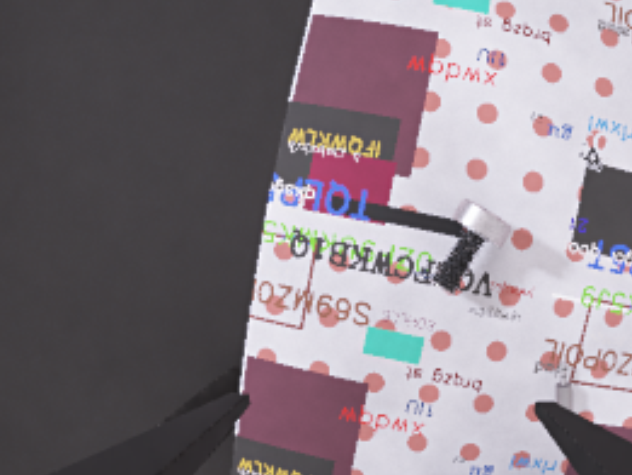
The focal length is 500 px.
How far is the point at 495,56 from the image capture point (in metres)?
0.25

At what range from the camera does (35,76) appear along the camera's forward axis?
1.06 metres

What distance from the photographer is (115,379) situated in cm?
103.1

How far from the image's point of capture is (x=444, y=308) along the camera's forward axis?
0.870 ft

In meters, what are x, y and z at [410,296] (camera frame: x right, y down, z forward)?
(0.052, 0.033, 0.269)

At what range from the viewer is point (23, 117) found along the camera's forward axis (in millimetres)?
1066

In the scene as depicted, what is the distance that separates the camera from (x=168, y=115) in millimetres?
977

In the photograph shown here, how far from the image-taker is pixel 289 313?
284 millimetres

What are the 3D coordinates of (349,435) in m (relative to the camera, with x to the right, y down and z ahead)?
(0.018, 0.116, 0.279)

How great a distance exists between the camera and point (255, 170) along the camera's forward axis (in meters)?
0.94
